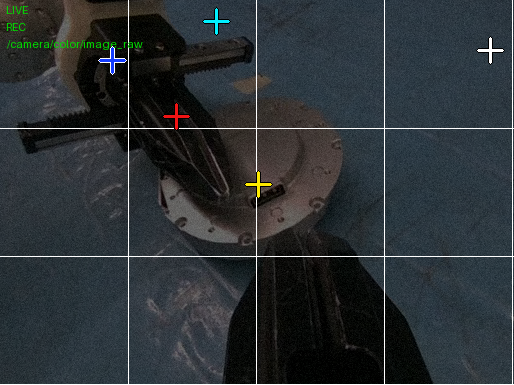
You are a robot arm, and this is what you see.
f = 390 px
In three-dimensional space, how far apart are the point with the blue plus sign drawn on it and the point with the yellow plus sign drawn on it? approx. 8.5 cm
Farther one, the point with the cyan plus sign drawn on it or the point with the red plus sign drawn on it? the point with the cyan plus sign drawn on it
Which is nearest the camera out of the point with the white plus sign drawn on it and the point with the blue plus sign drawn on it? the point with the blue plus sign drawn on it
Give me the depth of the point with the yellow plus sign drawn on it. approx. 18.5 cm
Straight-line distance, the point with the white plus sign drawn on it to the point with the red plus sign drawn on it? approx. 21.9 cm
